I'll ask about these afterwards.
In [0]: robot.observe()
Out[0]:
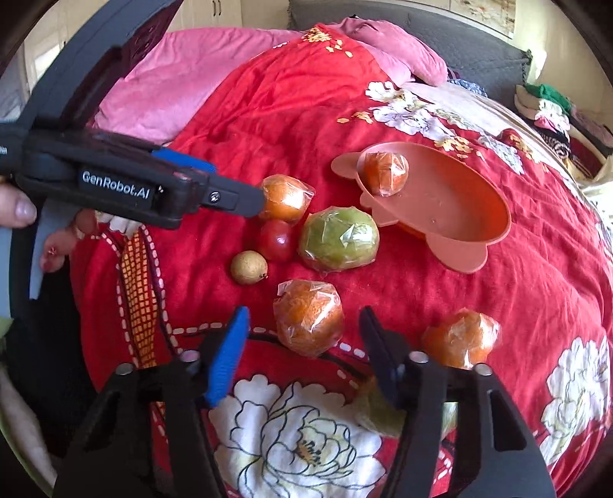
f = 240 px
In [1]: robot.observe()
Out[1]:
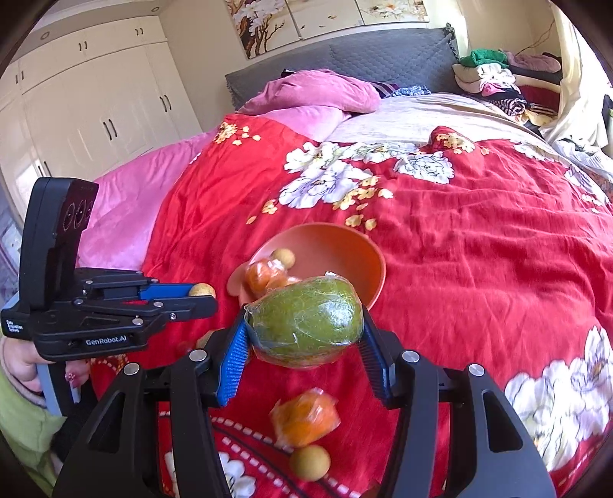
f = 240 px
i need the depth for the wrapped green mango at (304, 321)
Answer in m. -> 0.087 m
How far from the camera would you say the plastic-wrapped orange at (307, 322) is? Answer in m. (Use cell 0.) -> 0.103 m
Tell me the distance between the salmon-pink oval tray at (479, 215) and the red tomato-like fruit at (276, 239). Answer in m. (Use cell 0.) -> 0.183 m
